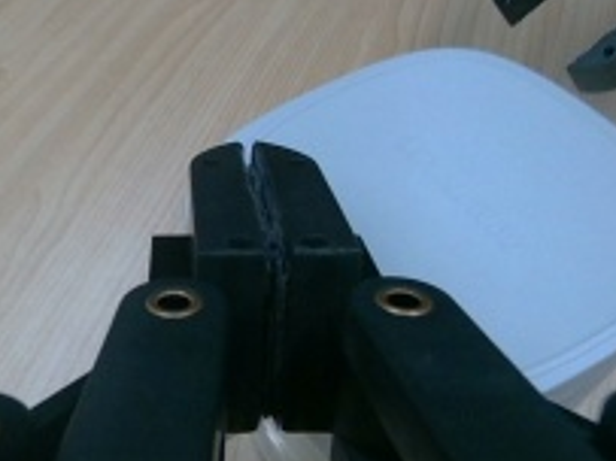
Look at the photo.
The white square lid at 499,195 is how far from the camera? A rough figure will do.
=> 12 cm.
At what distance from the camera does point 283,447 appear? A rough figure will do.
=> 21 cm.
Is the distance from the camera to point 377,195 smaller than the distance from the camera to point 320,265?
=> No.
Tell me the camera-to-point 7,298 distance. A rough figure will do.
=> 24 cm.
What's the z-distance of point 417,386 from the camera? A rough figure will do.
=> 6 cm.
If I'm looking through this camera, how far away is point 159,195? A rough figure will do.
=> 27 cm.
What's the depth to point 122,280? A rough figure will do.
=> 25 cm.
